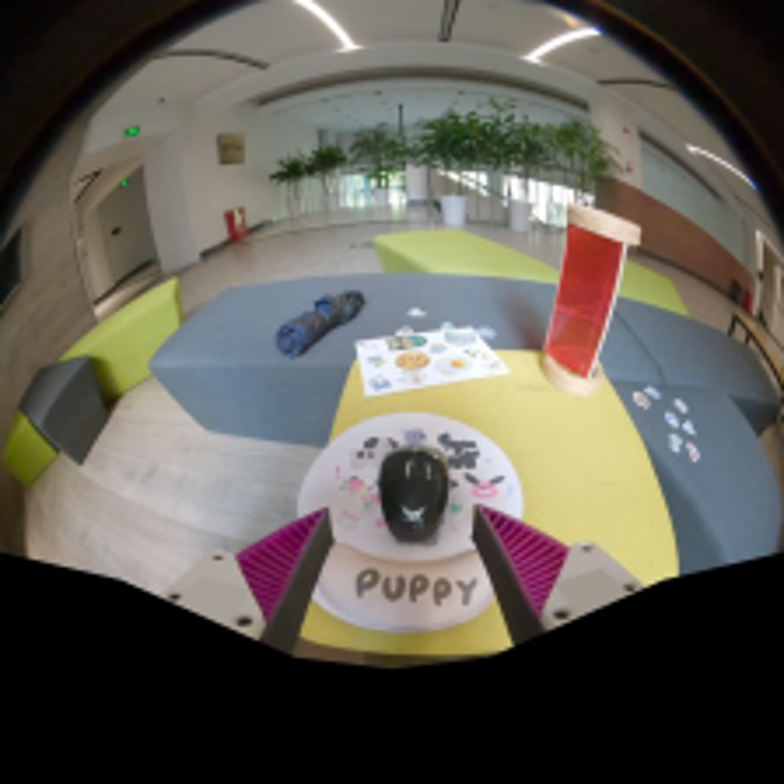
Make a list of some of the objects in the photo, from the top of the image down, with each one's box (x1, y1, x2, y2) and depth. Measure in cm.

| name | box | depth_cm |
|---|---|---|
| green potted plant | [410, 108, 486, 228] | 270.5 |
| green potted plant | [350, 126, 406, 206] | 448.5 |
| green potted plant | [308, 144, 350, 210] | 468.4 |
| green potted plant | [270, 154, 308, 217] | 480.9 |
| white plant pot | [441, 196, 466, 228] | 321.6 |
| white plant pot | [508, 200, 532, 231] | 321.6 |
| red fire extinguisher box | [224, 206, 248, 242] | 416.9 |
| green upholstered bench | [374, 228, 690, 315] | 105.3 |
| dark blue folded umbrella | [276, 290, 364, 357] | 55.9 |
| white round placemat | [298, 413, 525, 560] | 30.3 |
| black computer mouse | [378, 444, 448, 542] | 25.0 |

